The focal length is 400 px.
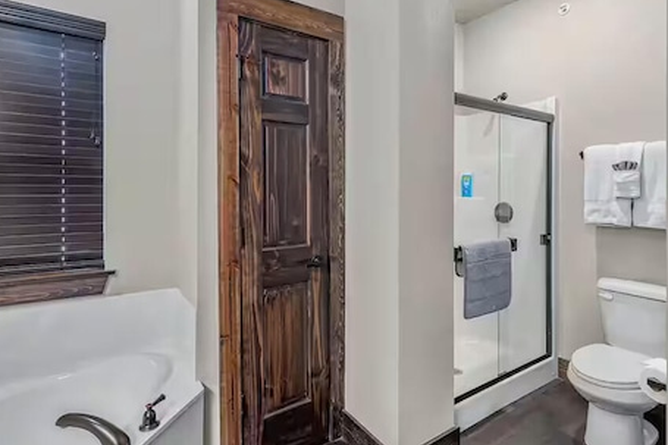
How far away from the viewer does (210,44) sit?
1.63 m

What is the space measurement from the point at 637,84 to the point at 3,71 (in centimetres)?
313

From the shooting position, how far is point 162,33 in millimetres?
1968

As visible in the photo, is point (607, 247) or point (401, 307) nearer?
point (401, 307)

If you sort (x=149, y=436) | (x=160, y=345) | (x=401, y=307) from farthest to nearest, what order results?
(x=160, y=345) → (x=401, y=307) → (x=149, y=436)

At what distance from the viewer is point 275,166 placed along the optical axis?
1847 millimetres

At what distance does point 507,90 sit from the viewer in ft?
9.10

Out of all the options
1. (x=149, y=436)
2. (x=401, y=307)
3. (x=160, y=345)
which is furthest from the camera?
(x=160, y=345)

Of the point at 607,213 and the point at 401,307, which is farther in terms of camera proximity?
the point at 607,213

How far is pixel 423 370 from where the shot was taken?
5.92 feet

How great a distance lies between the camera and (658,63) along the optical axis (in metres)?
2.01

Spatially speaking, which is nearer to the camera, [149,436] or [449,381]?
[149,436]

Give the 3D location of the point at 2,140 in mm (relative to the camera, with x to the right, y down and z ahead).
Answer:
(-1366, -348, 1707)

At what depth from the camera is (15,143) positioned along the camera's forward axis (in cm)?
173

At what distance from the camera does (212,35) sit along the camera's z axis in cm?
163

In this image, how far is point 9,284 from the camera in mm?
1753

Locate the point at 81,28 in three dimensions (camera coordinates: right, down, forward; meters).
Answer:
(-1.13, -0.88, 1.79)

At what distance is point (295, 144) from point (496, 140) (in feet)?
4.26

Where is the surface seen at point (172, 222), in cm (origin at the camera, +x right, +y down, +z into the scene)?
(-81, -1, 206)

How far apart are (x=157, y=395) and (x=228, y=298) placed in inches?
18.2

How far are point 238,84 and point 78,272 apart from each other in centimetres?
111

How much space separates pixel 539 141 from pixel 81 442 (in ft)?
9.24

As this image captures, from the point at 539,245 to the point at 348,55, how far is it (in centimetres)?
174
